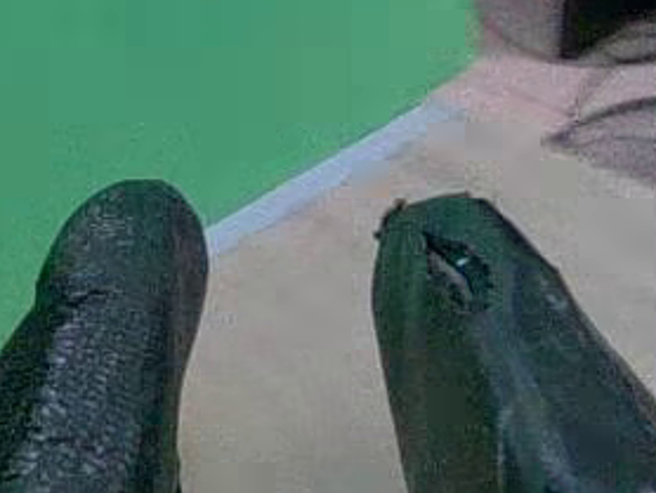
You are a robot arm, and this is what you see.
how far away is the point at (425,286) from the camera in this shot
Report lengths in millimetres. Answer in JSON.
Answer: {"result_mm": 85}
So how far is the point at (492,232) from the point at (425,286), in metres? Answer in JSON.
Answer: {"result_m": 0.007}
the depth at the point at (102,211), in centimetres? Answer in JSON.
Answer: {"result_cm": 8.3}
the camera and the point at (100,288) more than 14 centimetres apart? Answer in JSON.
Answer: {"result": false}
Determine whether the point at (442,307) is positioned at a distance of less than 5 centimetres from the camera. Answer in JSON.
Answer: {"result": false}
